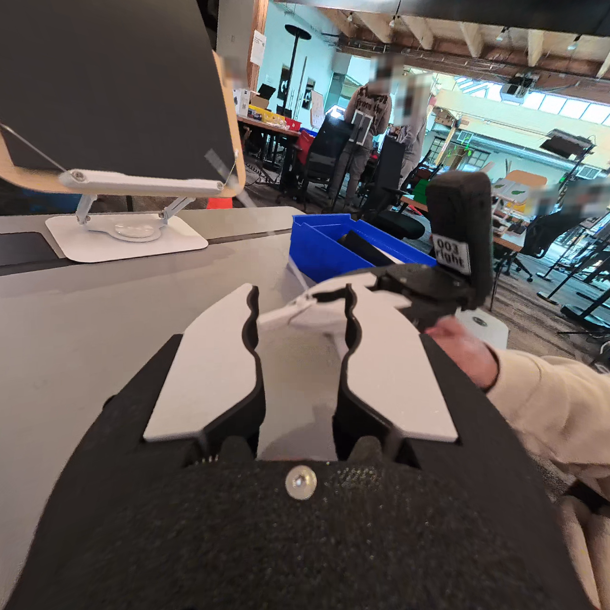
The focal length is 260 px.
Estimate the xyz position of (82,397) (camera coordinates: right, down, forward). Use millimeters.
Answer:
(-207, 86, 239)

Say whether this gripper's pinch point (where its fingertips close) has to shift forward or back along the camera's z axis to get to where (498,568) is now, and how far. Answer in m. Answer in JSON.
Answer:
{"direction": "back", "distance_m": 0.104}

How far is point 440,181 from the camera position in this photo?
191 millimetres

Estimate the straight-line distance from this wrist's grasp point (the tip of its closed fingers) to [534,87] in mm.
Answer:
7627

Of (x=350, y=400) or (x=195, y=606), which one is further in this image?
(x=350, y=400)

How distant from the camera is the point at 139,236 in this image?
1.531 feet

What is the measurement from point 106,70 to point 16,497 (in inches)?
17.88

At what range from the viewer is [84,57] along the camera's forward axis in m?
0.306

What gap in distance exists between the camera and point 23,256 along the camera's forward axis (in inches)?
14.17

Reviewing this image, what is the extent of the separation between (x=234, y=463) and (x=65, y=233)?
552 millimetres

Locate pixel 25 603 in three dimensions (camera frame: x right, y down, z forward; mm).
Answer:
(-42, 45, 39)

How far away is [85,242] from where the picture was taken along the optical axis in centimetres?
41.9

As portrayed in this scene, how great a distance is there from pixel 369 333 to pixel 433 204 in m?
0.165

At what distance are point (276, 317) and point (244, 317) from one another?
9.9 cm

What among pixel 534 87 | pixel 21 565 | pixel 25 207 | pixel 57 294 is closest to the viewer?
pixel 21 565

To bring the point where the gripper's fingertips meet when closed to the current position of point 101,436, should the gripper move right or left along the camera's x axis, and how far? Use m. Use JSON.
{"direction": "left", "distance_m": 0.047}

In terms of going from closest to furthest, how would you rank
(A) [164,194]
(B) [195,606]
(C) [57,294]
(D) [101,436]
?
(B) [195,606], (D) [101,436], (C) [57,294], (A) [164,194]

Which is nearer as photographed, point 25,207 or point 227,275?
point 227,275

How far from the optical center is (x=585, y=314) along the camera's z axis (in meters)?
2.794

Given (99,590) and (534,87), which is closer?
(99,590)

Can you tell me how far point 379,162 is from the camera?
1.988m

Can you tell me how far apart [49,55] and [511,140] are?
693.4 centimetres

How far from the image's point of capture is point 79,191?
0.321 m

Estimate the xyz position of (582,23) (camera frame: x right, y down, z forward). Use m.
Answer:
(2.771, -2.809, 2.555)

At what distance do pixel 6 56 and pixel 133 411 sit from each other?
1.407 ft

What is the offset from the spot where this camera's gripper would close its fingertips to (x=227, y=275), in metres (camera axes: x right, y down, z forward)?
(-0.141, -0.044, 0.324)

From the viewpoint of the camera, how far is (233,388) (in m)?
0.072
